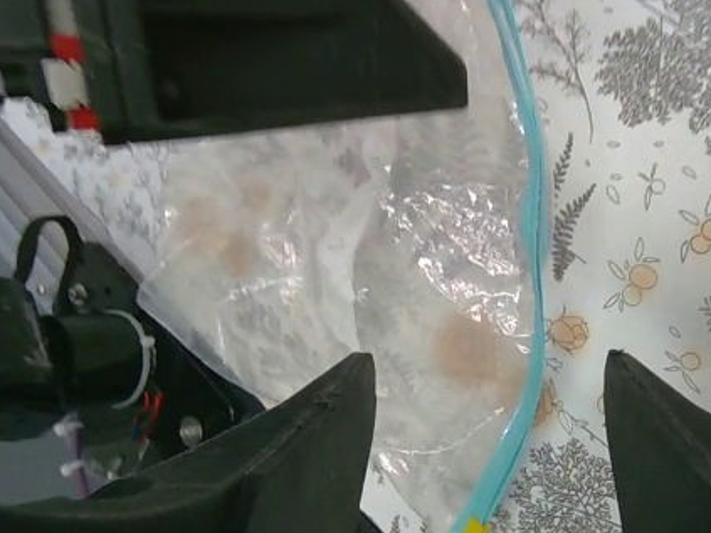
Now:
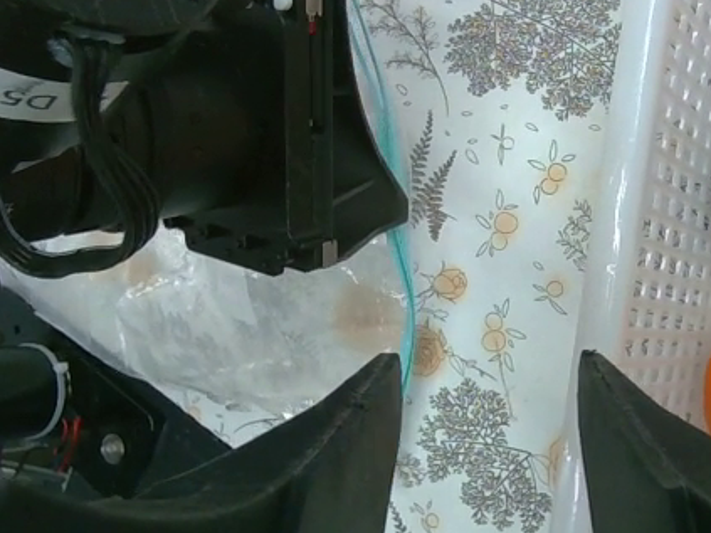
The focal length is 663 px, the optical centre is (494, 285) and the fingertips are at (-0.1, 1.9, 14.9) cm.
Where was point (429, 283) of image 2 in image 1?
[546, 327]
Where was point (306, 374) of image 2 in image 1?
[398, 397]
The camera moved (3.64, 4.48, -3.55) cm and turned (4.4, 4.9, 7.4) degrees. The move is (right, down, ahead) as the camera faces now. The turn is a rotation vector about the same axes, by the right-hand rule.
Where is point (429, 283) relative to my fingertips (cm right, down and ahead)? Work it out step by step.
Same point in image 1: (546, 327)
Lens distortion: small
Without the rotation = (546, 327) rotated by (-4.4, -4.9, -7.4) degrees = (498, 375)
Parallax in y = 375 - 283 = 92 px
Pixels from centre = 375 - 285 = 90 px
Depth = (focal length * move down - pixels from centre * move ahead) / parallax = (663 * 4.48 - 90 * (-3.55)) / 92 = (2970.24 - (-319.5)) / 92 = 3289.74 / 92 = 35.8 cm
Right of the camera = (x - centre x) * depth / focal length = (429 - 494) * 35.8 / 663 = -3.5 cm
Down from the camera = (y - centre y) * depth / focal length = (283 - 285) * 35.8 / 663 = -0.1 cm
From the fingertips = (right, down, depth) - fingertips = (-3.5, -0.1, 35.8) - (-0.1, 1.9, 14.9) = (-3.4, -2.0, 20.9) cm
Between the fingers? no
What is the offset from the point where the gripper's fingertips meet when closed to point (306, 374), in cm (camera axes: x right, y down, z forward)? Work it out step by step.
Same point in image 1: (398, 397)
Lens distortion: small
Without the rotation = (398, 397) rotated by (-4.4, -4.9, -7.4) degrees = (356, 468)
Parallax in y = 468 - 374 = 94 px
Pixels from centre = 468 - 285 = 183 px
Depth = (focal length * move down - pixels from centre * move ahead) / parallax = (663 * 4.48 - 183 * (-3.55)) / 94 = (2970.24 - (-649.65)) / 94 = 3619.89 / 94 = 38.5 cm
Right of the camera = (x - centre x) * depth / focal length = (306 - 494) * 38.5 / 663 = -10.9 cm
Down from the camera = (y - centre y) * depth / focal length = (374 - 285) * 38.5 / 663 = 5.2 cm
From the fingertips = (right, down, depth) - fingertips = (-10.9, 5.2, 38.5) - (-0.1, 1.9, 14.9) = (-10.8, 3.3, 23.6) cm
Between the fingers? no
